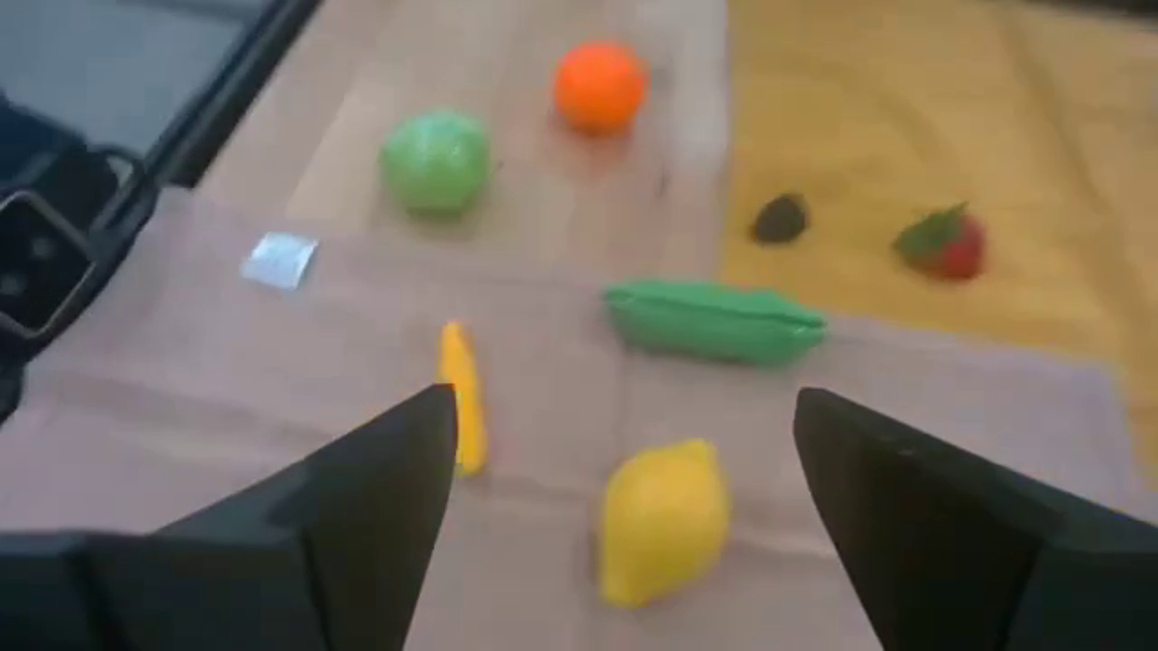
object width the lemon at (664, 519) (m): 0.043
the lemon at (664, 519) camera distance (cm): 19.0
